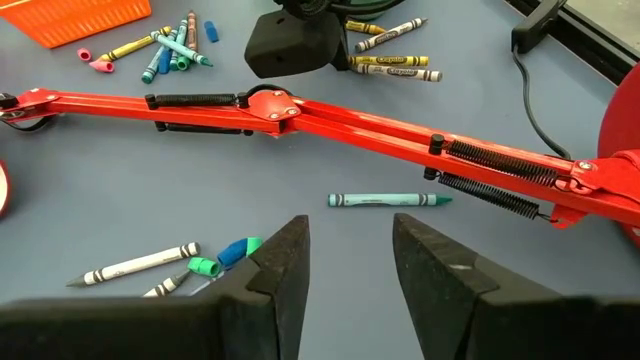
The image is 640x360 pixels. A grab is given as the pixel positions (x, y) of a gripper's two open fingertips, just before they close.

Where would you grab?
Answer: [[138, 247], [138, 287]]

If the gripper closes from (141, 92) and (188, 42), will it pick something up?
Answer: Yes

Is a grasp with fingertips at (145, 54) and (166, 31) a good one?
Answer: Yes

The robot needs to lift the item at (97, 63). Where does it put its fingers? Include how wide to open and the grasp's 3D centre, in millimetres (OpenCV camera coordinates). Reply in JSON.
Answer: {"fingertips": [[126, 88], [181, 38]], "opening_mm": 85, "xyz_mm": [-173, -123, 342]}

